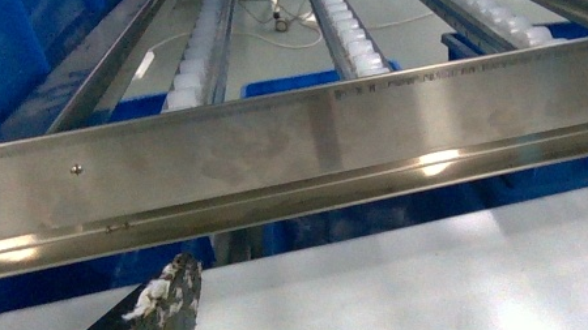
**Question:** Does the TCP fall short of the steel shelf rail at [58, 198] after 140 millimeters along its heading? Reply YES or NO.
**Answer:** YES

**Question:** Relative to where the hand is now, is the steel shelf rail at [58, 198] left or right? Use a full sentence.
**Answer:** Aligning the TCP with the steel shelf rail at [58, 198] requires a shift to the left.

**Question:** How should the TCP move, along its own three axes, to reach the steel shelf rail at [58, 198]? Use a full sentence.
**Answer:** Using the gripper's own axes, the move from the fingertips to the steel shelf rail at [58, 198] is 204 millimeters to the left, 124 millimeters down and 192 millimeters forward.

